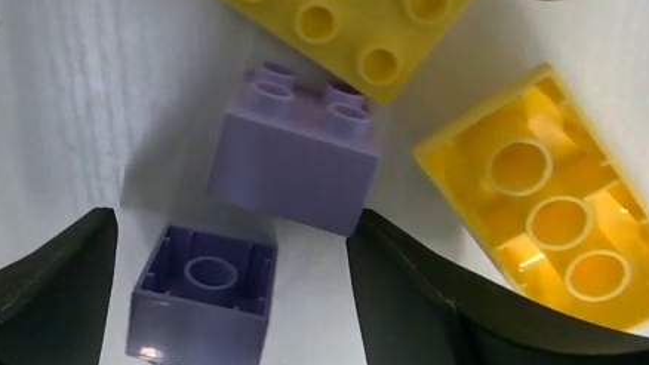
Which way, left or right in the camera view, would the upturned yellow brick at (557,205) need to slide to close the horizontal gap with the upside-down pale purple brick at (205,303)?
Left.

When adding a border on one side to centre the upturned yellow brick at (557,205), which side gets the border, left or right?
Right.

